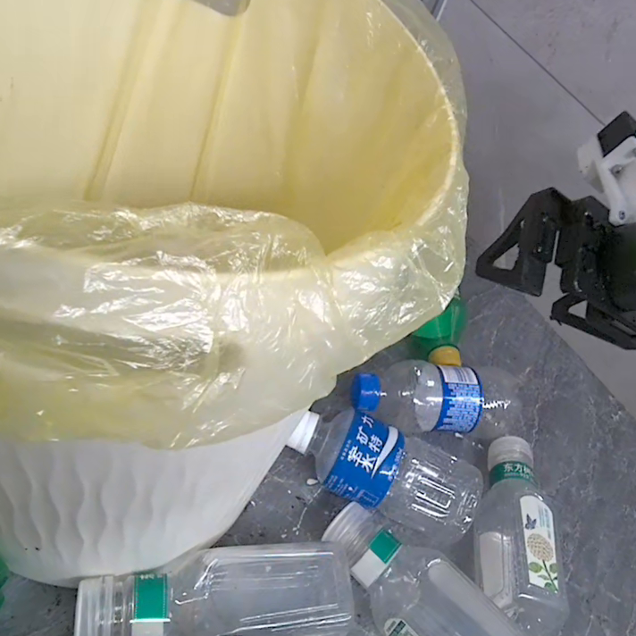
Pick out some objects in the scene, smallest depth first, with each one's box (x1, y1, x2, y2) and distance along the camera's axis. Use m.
- clear plastic bottle: [288, 409, 482, 548]; 0.460 m
- clear plastic bottle: [351, 360, 521, 441]; 0.517 m
- green plastic bottle: [412, 296, 467, 366]; 0.592 m

